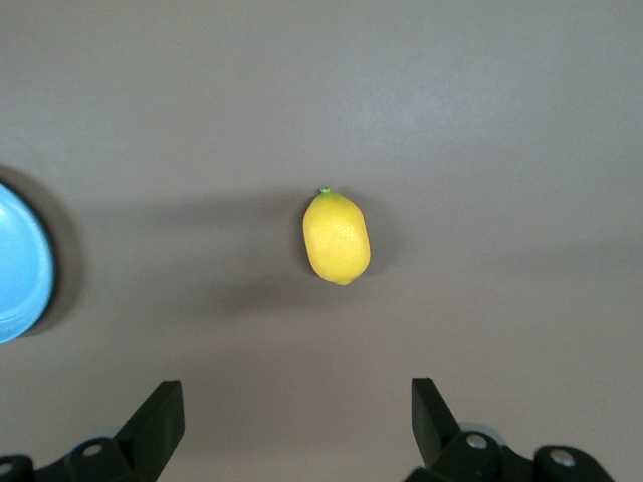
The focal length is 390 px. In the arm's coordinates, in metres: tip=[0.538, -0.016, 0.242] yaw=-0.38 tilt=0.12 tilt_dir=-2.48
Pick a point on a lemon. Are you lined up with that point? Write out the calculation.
Lemon: pixel (338, 238)
Going straight down, the gripper lands at: (322, 260)
Offset right in the image ≈ 0.014 m
Offset up in the image ≈ 0.022 m
Image right, in the arm's axes = (cos(yaw), sin(yaw)) = (cos(-0.38), sin(-0.38)) = (0.929, -0.371)
Image up, in the arm's axes = (-sin(yaw), cos(yaw)) = (0.371, 0.929)
Move = offset right · image right + offset up · image up = 0.014 · (0.929, -0.371) + 0.022 · (0.371, 0.929) = (0.021, 0.015) m
Goal = tip + move = (0.538, -0.016) + (0.021, 0.015) = (0.559, -0.001) m
Distance to move = √(0.021² + 0.015²) = 0.026 m
Lined up (within 0.02 m)? 0.026 ≥ 0.02, so no
